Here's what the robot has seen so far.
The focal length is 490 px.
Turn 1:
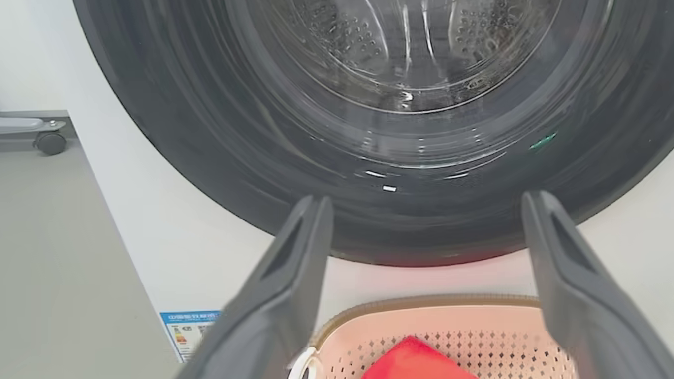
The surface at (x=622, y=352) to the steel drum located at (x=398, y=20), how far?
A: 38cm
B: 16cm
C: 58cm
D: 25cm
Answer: A
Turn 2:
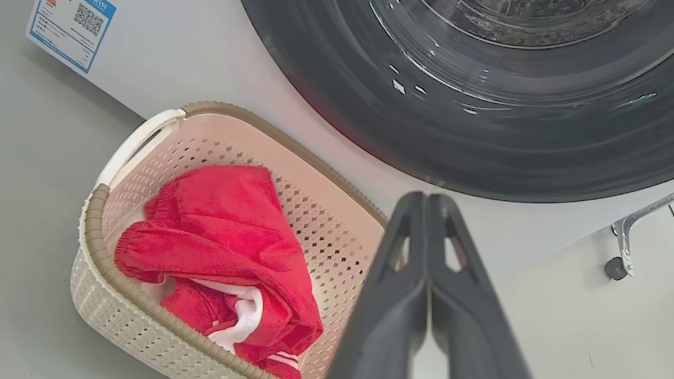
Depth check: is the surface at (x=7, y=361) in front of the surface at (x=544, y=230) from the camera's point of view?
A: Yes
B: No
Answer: A
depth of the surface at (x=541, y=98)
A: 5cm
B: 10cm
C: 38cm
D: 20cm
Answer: C
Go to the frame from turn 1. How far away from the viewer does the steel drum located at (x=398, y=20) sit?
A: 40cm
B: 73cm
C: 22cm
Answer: A
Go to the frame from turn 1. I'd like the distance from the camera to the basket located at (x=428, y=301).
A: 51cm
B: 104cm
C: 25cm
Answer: A
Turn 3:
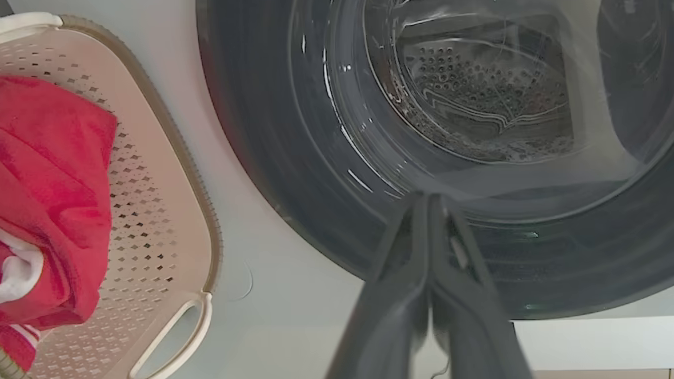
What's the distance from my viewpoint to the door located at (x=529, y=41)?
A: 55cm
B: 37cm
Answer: B
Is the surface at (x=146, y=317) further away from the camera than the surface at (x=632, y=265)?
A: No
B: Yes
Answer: B
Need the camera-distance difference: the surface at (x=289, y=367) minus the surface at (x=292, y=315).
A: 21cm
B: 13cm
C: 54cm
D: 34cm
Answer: D
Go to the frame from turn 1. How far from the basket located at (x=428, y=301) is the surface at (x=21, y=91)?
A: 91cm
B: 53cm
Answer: A
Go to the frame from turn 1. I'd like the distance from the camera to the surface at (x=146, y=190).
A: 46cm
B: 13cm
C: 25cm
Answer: A
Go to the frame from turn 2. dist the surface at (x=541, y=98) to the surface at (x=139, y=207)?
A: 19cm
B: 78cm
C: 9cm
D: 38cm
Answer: D
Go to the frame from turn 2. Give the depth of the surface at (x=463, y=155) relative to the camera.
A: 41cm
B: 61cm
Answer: A
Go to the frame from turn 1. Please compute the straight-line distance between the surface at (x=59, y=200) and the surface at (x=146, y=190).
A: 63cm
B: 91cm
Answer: A
